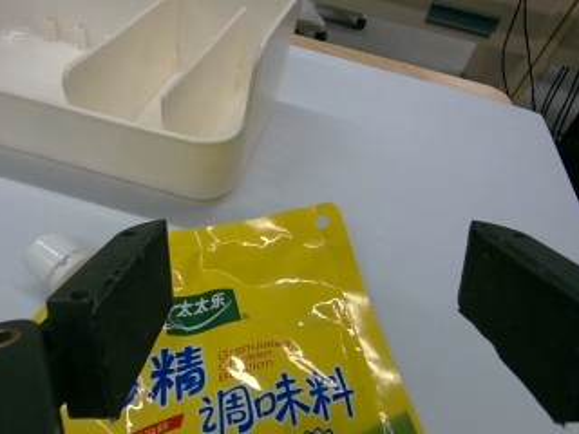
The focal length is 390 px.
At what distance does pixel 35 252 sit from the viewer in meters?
0.156

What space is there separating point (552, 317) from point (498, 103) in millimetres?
344

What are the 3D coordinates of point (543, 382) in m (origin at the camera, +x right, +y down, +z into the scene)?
(0.047, 0.031, 0.074)

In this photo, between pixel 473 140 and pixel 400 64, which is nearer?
pixel 473 140

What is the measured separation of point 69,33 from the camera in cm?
29.7

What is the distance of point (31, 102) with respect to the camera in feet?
0.582

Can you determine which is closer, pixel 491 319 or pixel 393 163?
pixel 491 319

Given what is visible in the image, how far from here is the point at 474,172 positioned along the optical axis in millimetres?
283

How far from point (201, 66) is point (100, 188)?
8.7 centimetres

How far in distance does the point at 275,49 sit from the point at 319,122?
10.0cm

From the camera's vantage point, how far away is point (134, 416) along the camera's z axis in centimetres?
13.5

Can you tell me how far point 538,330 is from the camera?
2.92 inches

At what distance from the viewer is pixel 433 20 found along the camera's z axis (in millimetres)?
1231

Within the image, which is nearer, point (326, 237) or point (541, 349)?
point (541, 349)

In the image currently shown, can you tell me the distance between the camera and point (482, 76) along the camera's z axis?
5.144 ft

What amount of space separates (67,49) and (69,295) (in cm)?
30.4

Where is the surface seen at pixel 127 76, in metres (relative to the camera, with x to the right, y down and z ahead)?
(-0.095, -0.083, 0.229)
